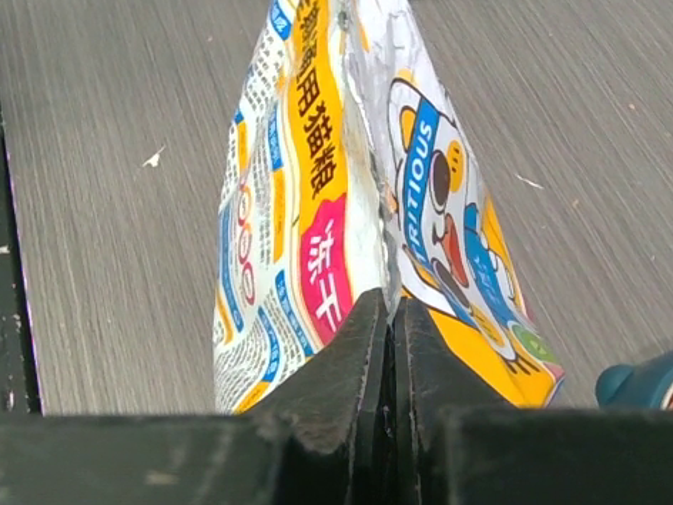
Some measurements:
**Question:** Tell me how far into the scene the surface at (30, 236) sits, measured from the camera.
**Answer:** 0.451 m

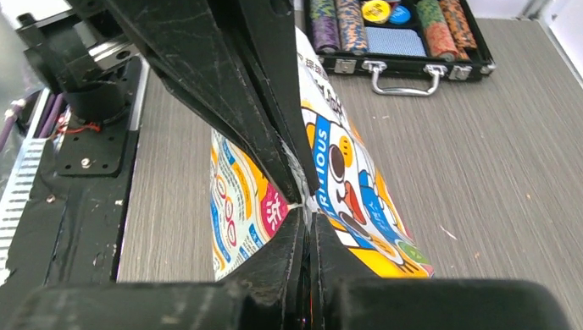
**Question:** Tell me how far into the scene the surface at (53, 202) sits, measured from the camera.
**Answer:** 0.416 m

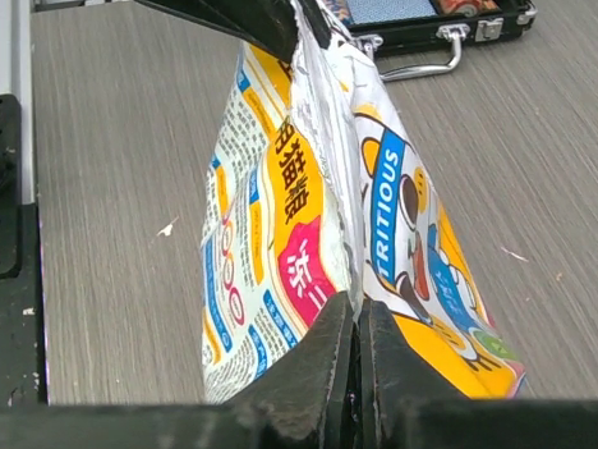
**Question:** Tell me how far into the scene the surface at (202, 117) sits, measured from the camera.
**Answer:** 0.550 m

